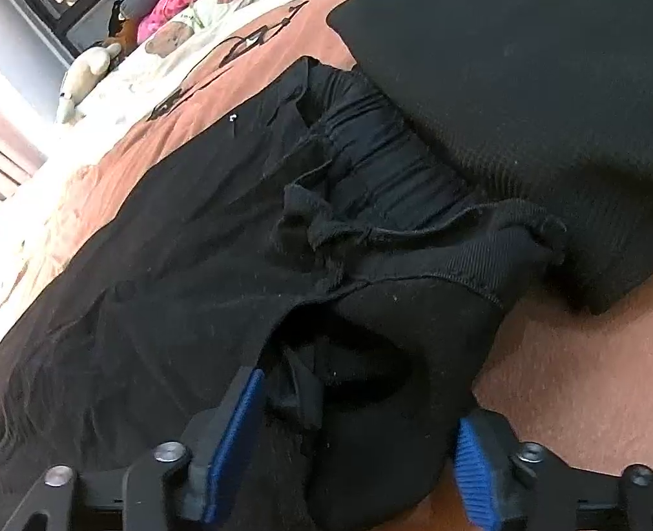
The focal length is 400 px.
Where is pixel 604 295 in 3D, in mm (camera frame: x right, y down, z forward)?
(99, 10, 120)

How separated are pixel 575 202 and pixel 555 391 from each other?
0.223 feet

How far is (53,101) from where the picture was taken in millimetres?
1352

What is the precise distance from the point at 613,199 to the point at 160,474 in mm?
149

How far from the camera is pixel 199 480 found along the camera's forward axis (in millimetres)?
68

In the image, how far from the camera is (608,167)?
0.106m

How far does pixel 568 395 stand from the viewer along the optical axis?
0.121 meters

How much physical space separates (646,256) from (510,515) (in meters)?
0.109

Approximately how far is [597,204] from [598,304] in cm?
3.8

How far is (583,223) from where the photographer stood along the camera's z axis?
11.6 centimetres

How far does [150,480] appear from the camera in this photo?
0.063m

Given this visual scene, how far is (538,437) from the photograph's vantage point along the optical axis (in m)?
0.118

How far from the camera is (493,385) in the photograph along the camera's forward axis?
0.138 metres

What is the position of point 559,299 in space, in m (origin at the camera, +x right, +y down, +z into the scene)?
(0.093, 0.013, 0.142)

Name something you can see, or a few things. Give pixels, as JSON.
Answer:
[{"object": "pants", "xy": [198, 304]}]
